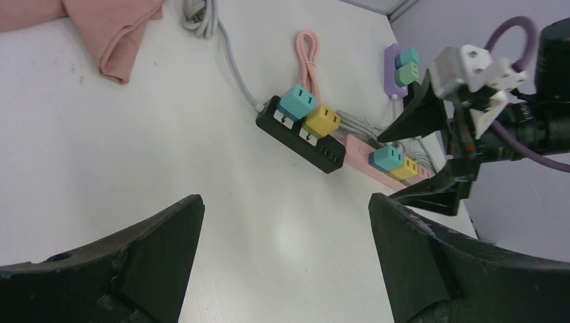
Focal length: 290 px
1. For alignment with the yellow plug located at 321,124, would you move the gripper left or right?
right
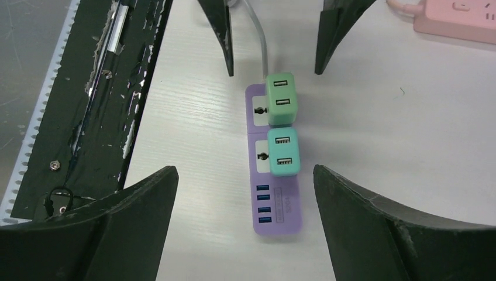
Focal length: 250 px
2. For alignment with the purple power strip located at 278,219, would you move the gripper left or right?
right
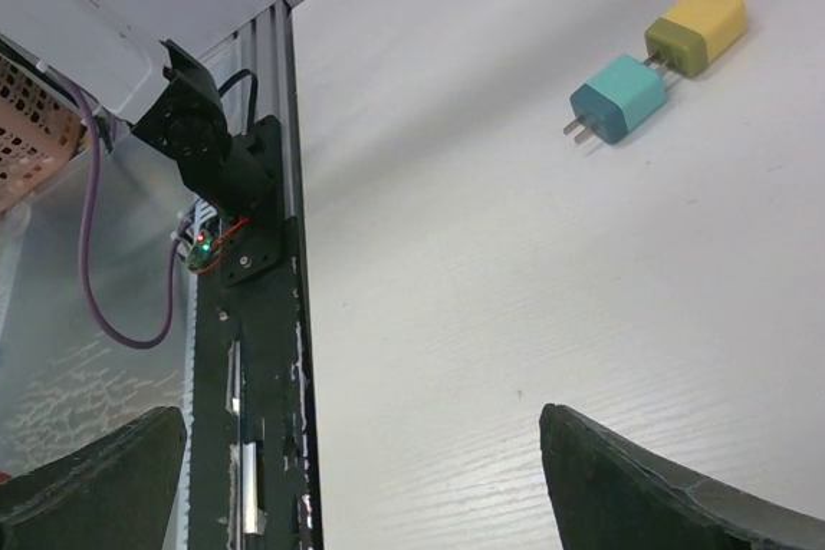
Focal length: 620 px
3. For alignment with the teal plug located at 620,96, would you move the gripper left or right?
right
